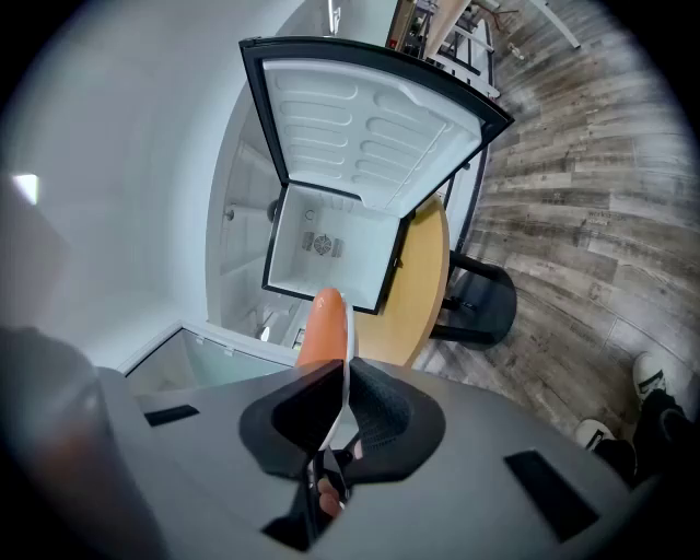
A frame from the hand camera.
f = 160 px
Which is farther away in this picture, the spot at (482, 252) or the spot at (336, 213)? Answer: the spot at (482, 252)
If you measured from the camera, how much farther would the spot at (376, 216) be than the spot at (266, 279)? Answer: around 9.6 cm
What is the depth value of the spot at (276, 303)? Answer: around 359.2 cm
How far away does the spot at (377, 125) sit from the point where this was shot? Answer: around 24.7 cm
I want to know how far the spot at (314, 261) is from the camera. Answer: around 78.2 cm
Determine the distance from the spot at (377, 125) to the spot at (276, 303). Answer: around 386.6 cm
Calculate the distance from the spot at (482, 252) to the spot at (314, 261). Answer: around 108.3 cm
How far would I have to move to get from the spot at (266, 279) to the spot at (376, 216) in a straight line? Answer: around 50.9 cm
